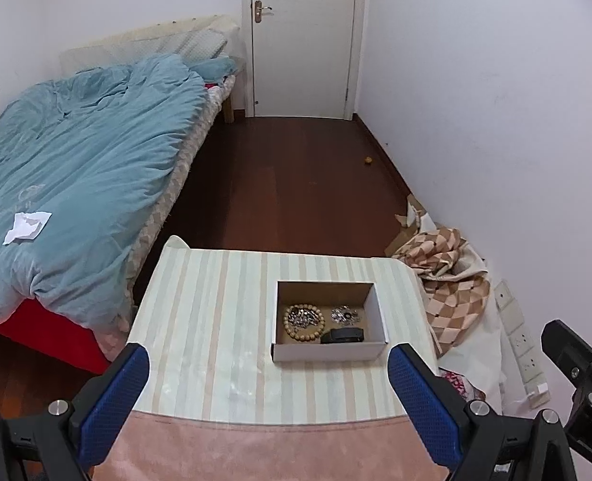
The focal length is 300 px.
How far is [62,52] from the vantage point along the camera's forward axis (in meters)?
1.52

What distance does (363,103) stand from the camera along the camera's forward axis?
2199 mm

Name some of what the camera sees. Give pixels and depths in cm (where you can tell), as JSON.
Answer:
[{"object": "table", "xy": [212, 318], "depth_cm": 50.8}, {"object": "wooden bead bracelet", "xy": [289, 321]}]

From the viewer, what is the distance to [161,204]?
75.5 centimetres

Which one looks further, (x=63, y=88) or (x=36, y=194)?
(x=63, y=88)

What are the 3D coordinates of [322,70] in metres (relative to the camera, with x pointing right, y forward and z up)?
(0.244, 2.127, 1.404)

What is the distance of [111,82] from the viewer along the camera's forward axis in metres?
1.37

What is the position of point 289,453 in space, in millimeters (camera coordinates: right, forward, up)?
(-2, 348, -310)

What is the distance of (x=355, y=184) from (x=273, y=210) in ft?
1.81

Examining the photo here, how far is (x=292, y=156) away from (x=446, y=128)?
1.04 metres

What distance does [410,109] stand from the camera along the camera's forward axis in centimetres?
143.9

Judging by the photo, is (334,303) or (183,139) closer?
(334,303)

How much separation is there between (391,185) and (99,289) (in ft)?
5.44

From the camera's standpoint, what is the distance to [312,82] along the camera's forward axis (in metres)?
2.20

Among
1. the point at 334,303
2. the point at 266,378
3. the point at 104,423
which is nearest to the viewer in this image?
the point at 104,423

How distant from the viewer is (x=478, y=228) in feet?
3.18

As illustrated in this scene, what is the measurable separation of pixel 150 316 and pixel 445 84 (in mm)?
1398

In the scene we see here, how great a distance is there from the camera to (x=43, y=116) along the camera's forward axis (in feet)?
3.73
